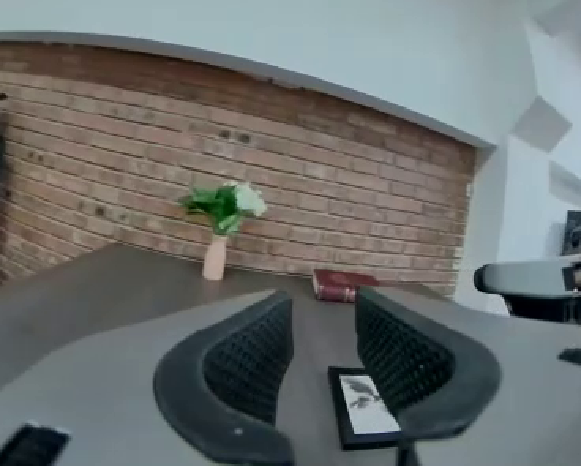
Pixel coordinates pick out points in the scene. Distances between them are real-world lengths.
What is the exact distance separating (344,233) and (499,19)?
4.583 ft

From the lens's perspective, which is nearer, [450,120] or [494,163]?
[450,120]

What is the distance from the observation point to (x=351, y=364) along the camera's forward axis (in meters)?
0.43

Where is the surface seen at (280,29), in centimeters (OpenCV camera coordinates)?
(-5.6, -66.4, 61.1)

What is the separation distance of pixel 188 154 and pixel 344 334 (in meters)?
0.73

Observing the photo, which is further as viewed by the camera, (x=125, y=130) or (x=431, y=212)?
(x=431, y=212)

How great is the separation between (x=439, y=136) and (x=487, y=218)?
44.6cm

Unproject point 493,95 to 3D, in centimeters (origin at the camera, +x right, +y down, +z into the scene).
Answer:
(95.1, -60.9, 74.9)

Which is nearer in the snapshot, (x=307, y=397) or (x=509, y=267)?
(x=509, y=267)

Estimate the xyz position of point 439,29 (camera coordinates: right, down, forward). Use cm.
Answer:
(63.5, -86.3, 66.1)

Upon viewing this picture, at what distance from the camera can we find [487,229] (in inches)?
34.39

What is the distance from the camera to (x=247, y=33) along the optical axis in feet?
1.98

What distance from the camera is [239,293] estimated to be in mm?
673

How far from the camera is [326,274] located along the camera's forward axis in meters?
0.81

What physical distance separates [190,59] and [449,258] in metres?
1.37

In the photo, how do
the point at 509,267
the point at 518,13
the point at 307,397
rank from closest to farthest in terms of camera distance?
the point at 509,267 → the point at 307,397 → the point at 518,13

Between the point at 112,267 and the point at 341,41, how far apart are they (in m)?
1.01

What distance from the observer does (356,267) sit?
0.93 m

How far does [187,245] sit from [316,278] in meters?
0.46

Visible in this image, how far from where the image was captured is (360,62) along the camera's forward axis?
660mm

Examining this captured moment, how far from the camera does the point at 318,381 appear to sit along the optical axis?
0.38m

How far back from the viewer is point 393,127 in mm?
857

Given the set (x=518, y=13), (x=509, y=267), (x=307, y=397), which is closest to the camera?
(x=509, y=267)
